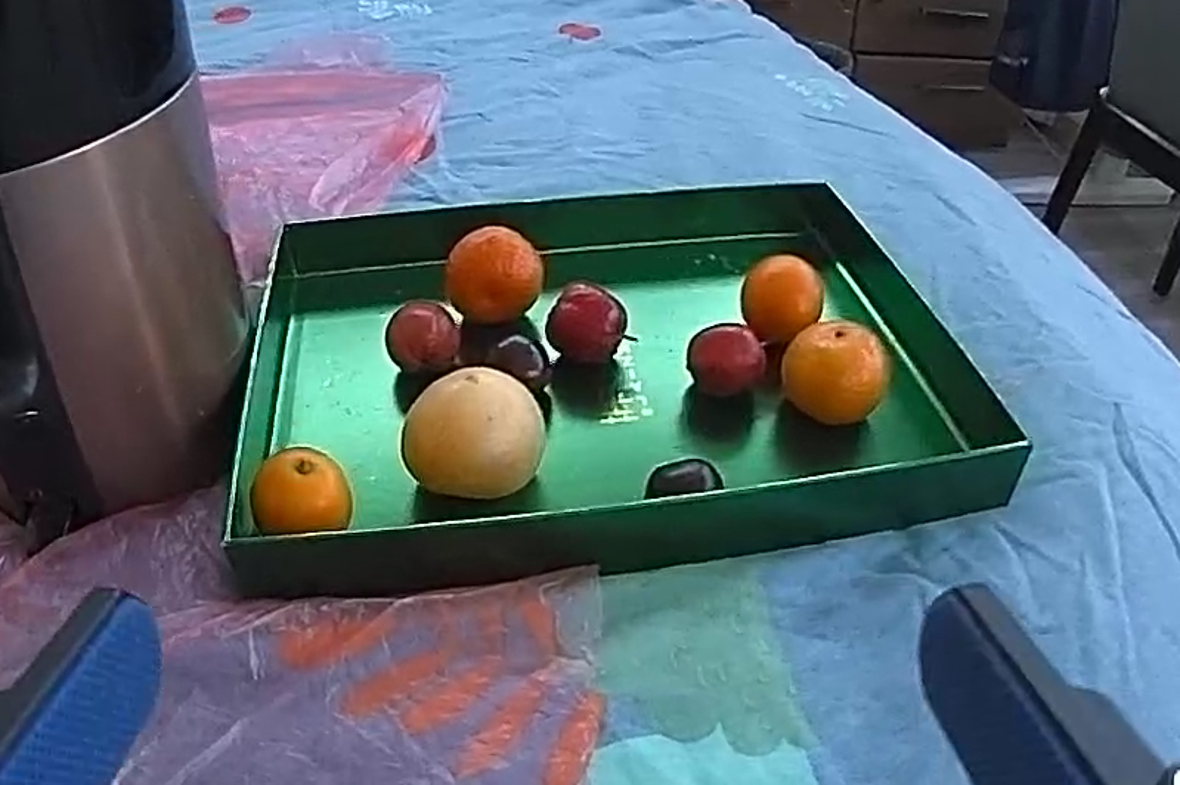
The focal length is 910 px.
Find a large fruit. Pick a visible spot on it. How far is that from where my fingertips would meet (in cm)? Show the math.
Where the fingertips would meet: at (545, 579), depth ≈ 12.9 cm
Large fruit: at (471, 434), depth ≈ 32.0 cm
Ahead = object depth - fingertip depth = 32.0 - 12.9 = 19.1 cm
Right of the fingertips ≈ -2.4 cm
Down from the fingertips ≈ 0.1 cm
Distance = sqrt(ahead^2 + right^2 + down^2) = sqrt(19.1^2 + (-2.4)^2 + 0.1^2) = 19.3 cm
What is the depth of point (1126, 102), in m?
0.981
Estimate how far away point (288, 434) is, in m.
0.366
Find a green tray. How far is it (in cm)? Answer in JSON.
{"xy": [347, 413], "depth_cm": 37.7}
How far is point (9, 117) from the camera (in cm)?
23.5
